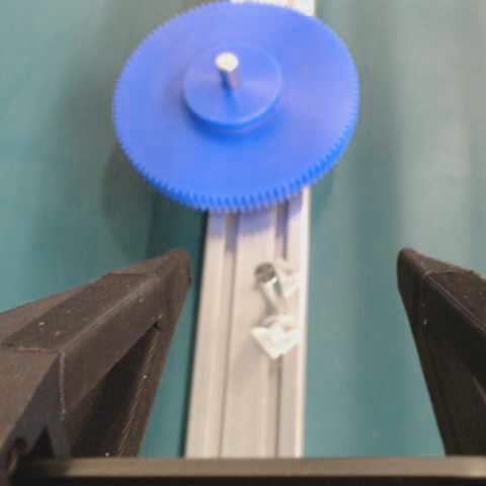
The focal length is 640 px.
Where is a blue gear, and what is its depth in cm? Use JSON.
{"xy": [219, 149], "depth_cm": 38.9}
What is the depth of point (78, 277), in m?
0.410
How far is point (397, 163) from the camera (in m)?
0.431
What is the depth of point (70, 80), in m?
0.490
